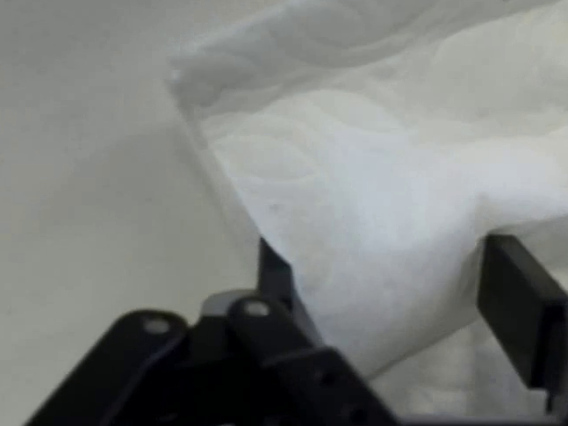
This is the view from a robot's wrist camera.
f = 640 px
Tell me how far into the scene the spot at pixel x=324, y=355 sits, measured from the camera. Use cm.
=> 10.2
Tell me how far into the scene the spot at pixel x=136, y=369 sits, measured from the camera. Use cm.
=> 10.4
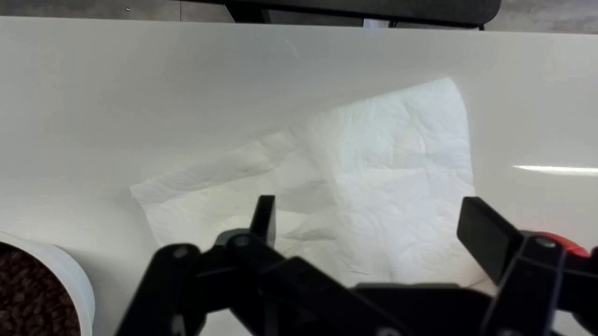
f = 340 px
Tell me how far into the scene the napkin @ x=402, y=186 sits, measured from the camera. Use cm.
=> 29.0
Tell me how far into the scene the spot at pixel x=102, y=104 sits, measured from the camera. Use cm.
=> 27.9
